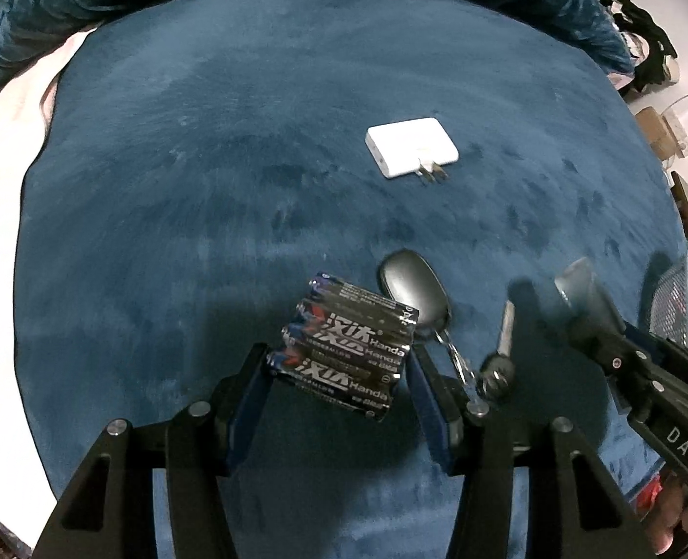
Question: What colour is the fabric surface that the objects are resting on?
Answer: The fabric surface is blue.

Question: How much distance separates the camera from the white plug adapter at x=413, y=147?
Answer: 201 millimetres

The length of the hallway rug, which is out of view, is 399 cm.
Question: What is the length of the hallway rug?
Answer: The hallway rug is 399 cm long.

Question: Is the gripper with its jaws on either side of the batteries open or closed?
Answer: The gripper is open, with its jaws apart on either side of the batteries.

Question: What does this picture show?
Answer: A gripper is positioned around a pack of dark batteries on a plush cloth, with a car-style key fob, a metal key and a pronged charger lying nearby.

